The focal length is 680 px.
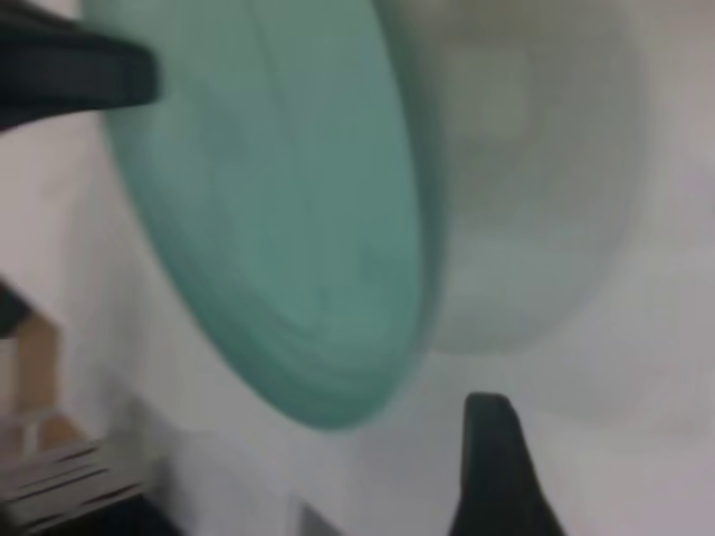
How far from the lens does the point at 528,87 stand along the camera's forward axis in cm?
28.2

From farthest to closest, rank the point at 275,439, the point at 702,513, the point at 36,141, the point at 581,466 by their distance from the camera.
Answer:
the point at 36,141 → the point at 275,439 → the point at 581,466 → the point at 702,513

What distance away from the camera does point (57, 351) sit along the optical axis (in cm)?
152.9

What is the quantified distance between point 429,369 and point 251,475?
77.4 centimetres

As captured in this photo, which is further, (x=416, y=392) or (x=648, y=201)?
(x=416, y=392)

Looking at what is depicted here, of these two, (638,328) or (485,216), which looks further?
(485,216)

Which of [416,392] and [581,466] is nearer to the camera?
[581,466]

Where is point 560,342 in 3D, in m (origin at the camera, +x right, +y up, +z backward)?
(0.088, -0.029, -0.287)

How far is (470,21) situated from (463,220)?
86mm

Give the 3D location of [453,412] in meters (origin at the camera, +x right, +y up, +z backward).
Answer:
(0.049, -0.067, -0.329)

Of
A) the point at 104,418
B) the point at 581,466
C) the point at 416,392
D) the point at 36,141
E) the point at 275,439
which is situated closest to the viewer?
the point at 581,466

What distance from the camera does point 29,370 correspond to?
170.4 cm

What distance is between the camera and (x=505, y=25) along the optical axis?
0.286 meters

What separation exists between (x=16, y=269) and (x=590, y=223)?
1.853 ft

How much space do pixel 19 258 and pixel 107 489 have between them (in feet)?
2.526

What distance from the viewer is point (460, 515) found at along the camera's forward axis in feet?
0.285

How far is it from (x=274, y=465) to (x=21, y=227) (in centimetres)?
37.0

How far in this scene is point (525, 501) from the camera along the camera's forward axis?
89 millimetres

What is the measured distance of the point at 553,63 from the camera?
27.4 centimetres

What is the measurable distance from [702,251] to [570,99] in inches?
3.02

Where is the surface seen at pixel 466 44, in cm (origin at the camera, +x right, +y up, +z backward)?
(5.0, 10.1, -29.9)

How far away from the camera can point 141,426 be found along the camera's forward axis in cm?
127.1

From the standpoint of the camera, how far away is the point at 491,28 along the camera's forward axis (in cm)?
29.1
